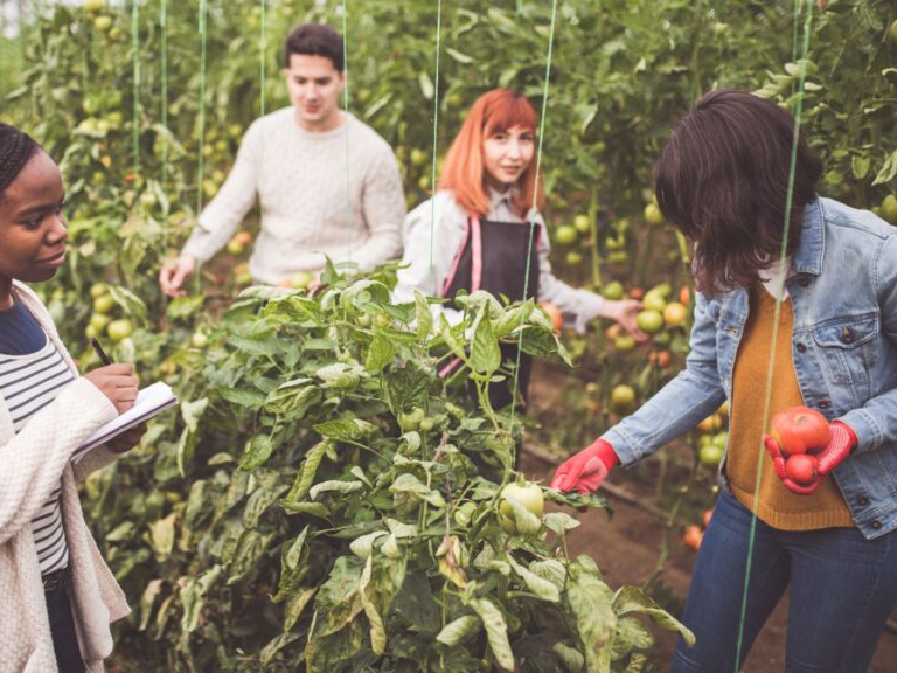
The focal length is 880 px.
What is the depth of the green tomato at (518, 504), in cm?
98.6
